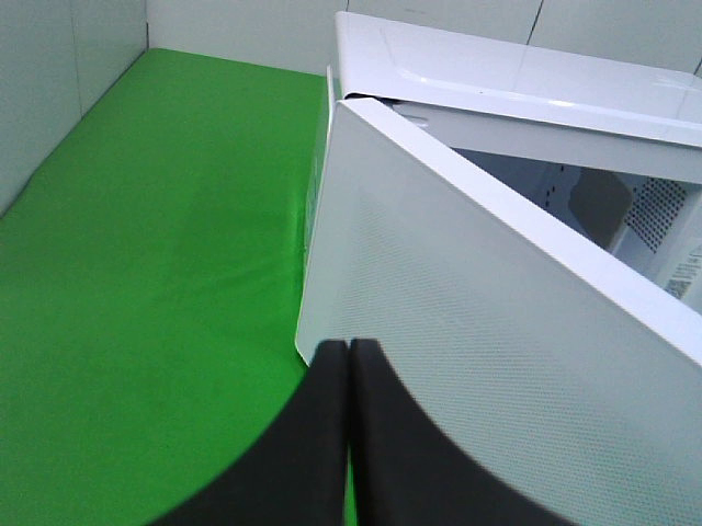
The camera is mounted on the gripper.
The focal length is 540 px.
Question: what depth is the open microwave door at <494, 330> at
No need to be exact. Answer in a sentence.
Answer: The open microwave door at <494, 330> appears at a camera distance of 26 centimeters.

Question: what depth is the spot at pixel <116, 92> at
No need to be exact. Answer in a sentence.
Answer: The spot at pixel <116, 92> appears at a camera distance of 86 centimeters.

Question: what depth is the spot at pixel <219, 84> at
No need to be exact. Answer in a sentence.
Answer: The spot at pixel <219, 84> appears at a camera distance of 94 centimeters.

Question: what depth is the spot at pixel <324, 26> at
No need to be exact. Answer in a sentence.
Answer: The spot at pixel <324, 26> appears at a camera distance of 102 centimeters.

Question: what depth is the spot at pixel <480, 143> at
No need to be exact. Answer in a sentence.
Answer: The spot at pixel <480, 143> appears at a camera distance of 37 centimeters.

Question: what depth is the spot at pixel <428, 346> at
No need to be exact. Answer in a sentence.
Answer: The spot at pixel <428, 346> appears at a camera distance of 30 centimeters.

